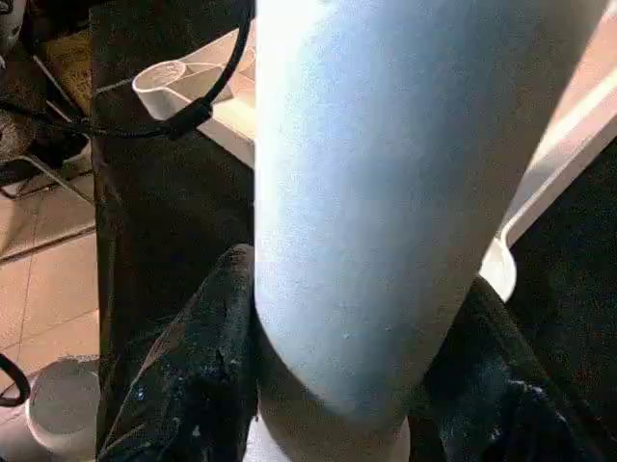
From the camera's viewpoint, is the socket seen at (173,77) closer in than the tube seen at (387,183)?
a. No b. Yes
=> a
